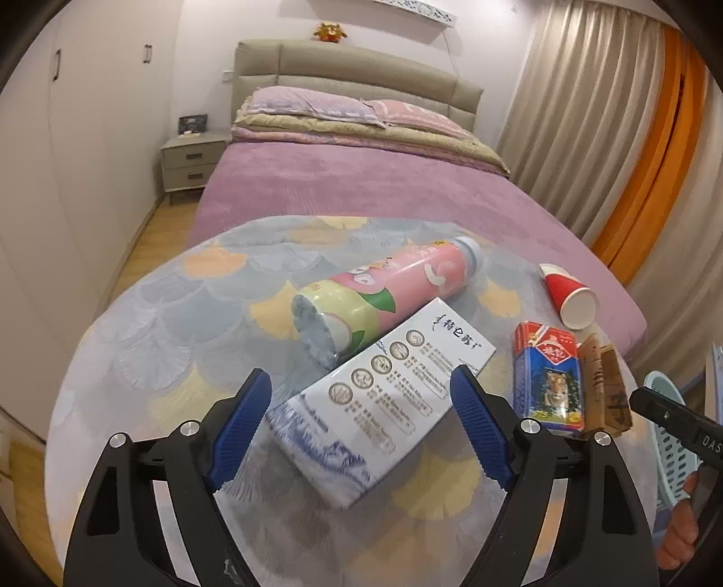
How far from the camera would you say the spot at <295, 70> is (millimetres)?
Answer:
1306 mm.
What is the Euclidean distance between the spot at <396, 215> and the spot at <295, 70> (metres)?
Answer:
Around 1.461 m.
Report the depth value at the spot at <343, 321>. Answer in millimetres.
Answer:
Estimated at 144 mm.
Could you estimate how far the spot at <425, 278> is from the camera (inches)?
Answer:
It's about 7.1 in away.
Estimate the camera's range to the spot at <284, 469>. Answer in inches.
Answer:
About 4.8 in.
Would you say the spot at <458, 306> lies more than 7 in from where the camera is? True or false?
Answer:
true
